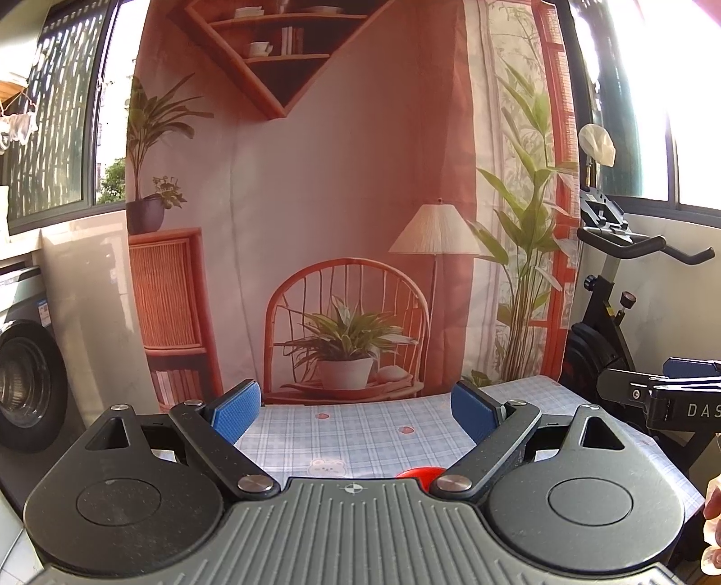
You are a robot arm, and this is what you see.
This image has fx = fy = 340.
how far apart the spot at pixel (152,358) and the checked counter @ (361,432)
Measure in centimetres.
about 55.9 cm
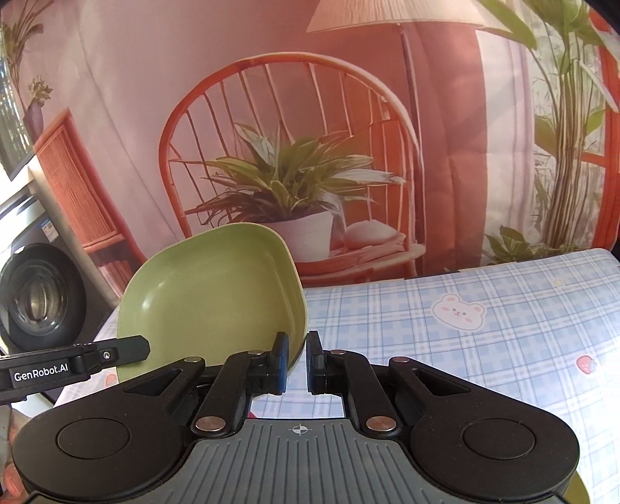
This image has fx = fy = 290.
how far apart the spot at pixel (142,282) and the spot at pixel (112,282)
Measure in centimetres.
about 53.0 cm
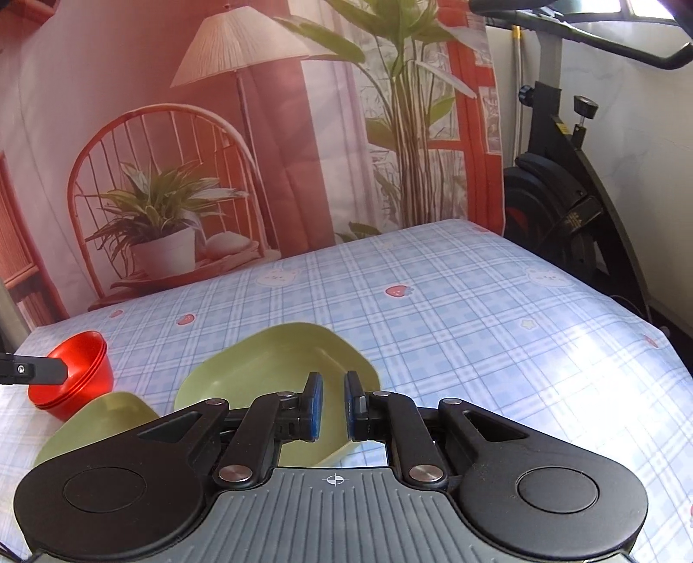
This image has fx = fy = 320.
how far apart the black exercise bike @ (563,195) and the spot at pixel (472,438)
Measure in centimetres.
about 69.9 cm
